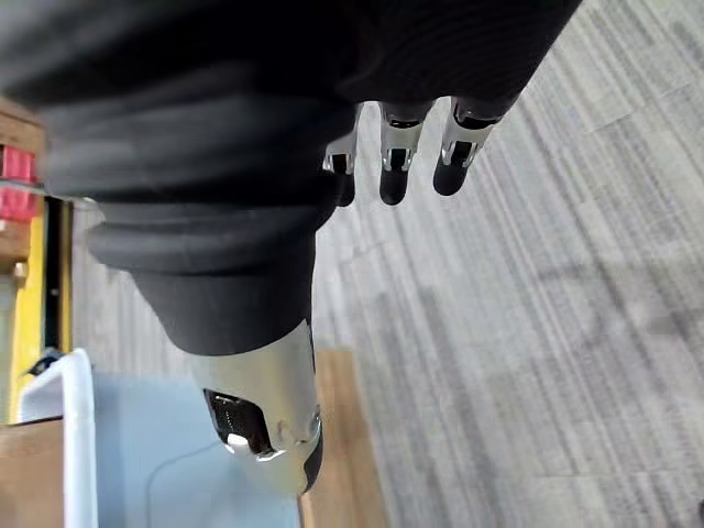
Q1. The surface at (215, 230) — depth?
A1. 5.5 cm

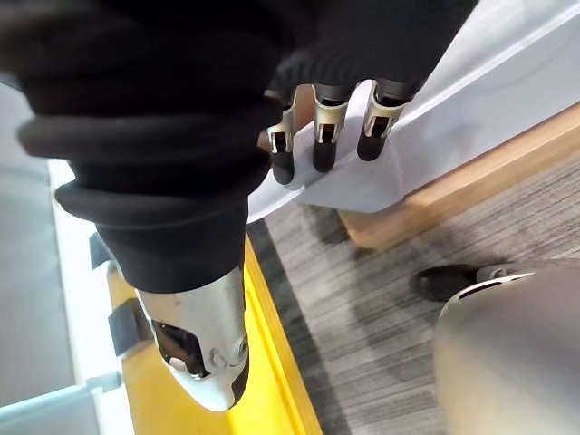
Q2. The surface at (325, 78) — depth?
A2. 7.4 cm

